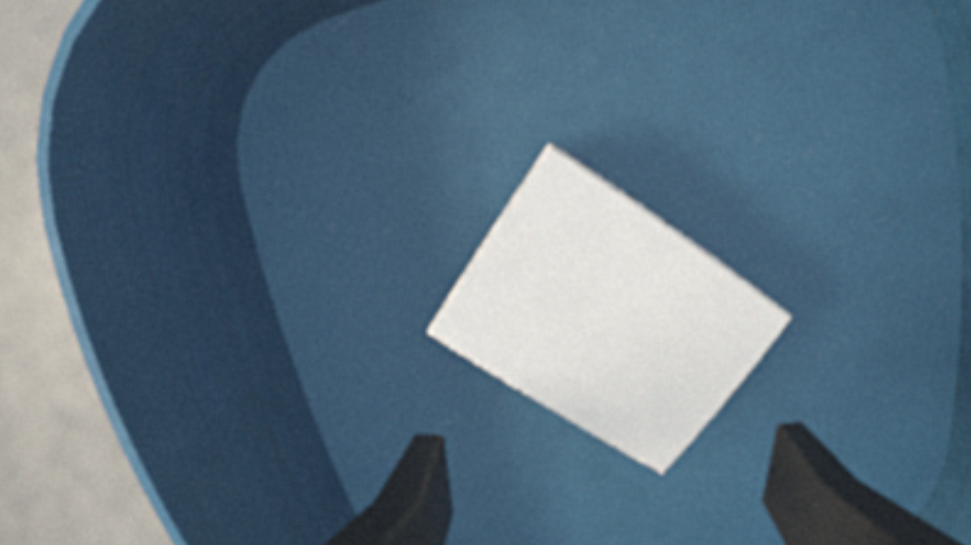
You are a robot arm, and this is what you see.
How much should the end effector move right or left, up or down, and forward or back to get to the block at <607, 314>?
Answer: left by 0.001 m, up by 0.027 m, forward by 0.017 m
How far forward is the bin at <717, 74>, measured from the fingertips along where the gripper points?
Answer: 0.042 m
Could you work out how far sideways the hand must move to line up with the bin at <717, 74>?
Answer: right by 0.028 m
Robot self-check: advance 0.01 m in gripper direction; still short of pixel <280, 441>? Yes or no?
Answer: yes
to reach pixel <280, 441> do the jaws go right? Yes or no?
Answer: no
